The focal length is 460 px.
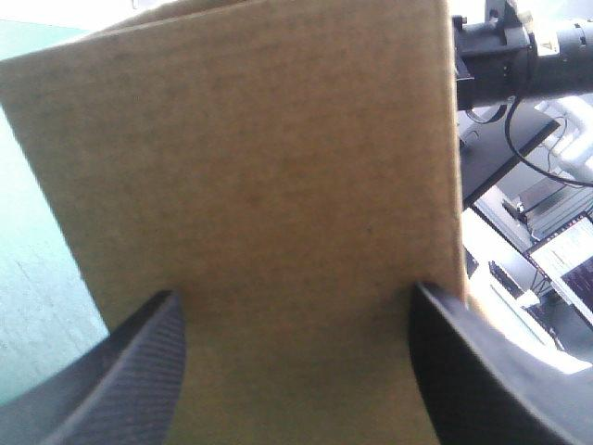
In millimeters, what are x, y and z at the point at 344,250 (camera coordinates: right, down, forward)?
(13, 13, 117)

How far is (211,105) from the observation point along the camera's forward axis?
10.6 cm

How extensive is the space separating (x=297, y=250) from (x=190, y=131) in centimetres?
4.0

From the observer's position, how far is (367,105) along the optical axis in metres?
0.104

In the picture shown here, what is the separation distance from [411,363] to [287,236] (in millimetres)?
50

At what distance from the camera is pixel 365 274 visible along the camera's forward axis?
12.0 centimetres

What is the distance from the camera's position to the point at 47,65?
0.106m

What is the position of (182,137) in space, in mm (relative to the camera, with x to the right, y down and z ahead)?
(-26, -15, 109)

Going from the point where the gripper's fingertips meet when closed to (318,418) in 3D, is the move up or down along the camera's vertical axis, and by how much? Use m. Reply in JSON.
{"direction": "down", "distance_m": 0.034}

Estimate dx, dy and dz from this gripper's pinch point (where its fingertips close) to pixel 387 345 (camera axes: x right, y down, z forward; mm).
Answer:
(25, 9, 7)

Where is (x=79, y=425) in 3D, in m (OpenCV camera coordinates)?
(-0.030, 0.031, 0.065)

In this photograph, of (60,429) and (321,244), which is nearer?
(60,429)

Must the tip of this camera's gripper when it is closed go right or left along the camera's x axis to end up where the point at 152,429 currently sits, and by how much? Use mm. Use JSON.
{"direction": "left", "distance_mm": 30}

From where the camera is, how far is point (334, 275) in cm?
12.0

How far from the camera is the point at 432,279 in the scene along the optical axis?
0.119m

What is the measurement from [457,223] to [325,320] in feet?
0.142

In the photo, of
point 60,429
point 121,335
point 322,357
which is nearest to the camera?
point 60,429

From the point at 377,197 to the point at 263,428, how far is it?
8.3 cm

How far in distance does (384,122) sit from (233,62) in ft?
0.120

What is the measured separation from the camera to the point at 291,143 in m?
0.108

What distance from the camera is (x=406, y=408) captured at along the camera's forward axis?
0.440 ft

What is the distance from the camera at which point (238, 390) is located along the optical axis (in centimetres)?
13.7

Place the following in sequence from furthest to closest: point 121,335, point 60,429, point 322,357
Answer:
point 322,357 → point 121,335 → point 60,429

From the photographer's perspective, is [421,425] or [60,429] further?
[421,425]

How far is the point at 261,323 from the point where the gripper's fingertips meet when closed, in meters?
0.013

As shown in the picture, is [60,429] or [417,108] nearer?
[60,429]
